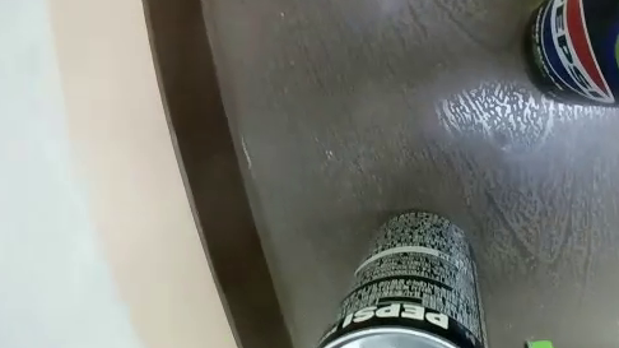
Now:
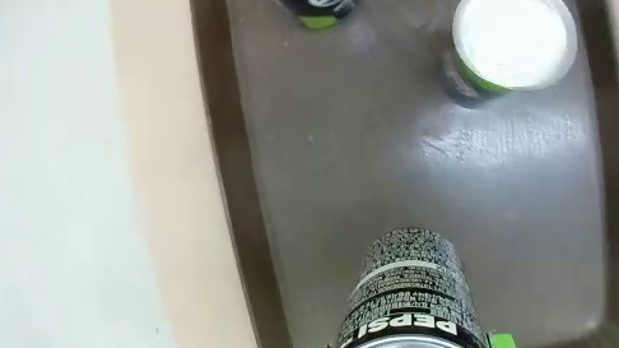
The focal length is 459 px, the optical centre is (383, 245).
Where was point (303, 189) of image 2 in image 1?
[322, 227]
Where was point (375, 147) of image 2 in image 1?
[425, 164]
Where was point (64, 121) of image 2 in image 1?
[7, 143]
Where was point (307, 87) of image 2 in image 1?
[319, 77]
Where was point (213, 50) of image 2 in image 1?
[175, 32]
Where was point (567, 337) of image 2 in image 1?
out of view
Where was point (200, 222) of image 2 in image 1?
[185, 271]
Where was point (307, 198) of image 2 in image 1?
[328, 239]
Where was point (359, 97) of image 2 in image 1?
[399, 90]
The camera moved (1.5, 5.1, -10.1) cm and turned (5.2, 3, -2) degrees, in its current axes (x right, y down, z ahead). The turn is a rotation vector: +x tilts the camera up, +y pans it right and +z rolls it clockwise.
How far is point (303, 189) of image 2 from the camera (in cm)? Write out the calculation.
Same point in image 1: (322, 227)
Lens distortion: small
Without the rotation = (322, 227) rotated by (-5.2, -3, 2) degrees = (297, 266)
Parallax in y = 266 - 189 = 77 px
Pixels from centre = 266 - 245 = 21 px
Depth = (focal length * move down - pixels from centre * move ahead) / parallax = (459 * 5.1 - 21 * (-10.1)) / 77 = (2340.9 - (-212.1)) / 77 = 2553 / 77 = 33.2 cm
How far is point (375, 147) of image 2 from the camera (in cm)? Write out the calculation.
Same point in image 1: (425, 164)
Lens distortion: small
Without the rotation = (425, 164) rotated by (-5.2, -3, 2) degrees = (403, 208)
Parallax in y = 208 - 147 = 61 px
Pixels from centre = 208 - 245 = -37 px
Depth = (focal length * move down - pixels from centre * move ahead) / parallax = (459 * 5.1 - (-37) * (-10.1)) / 61 = (2340.9 - 373.7) / 61 = 1967.2 / 61 = 32.2 cm
